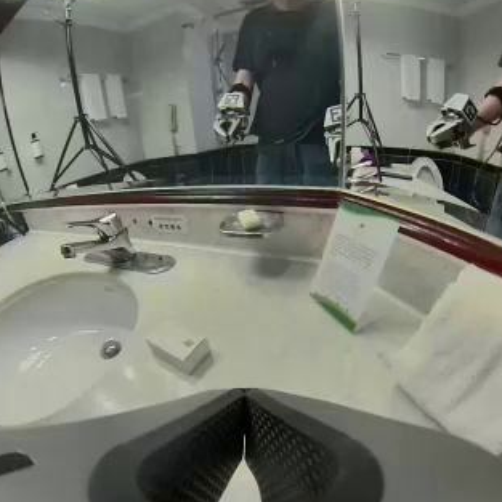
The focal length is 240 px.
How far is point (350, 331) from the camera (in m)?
0.290
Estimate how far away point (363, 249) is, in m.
0.272
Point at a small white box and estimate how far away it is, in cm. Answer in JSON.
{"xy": [183, 350], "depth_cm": 25.6}
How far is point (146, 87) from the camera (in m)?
1.693
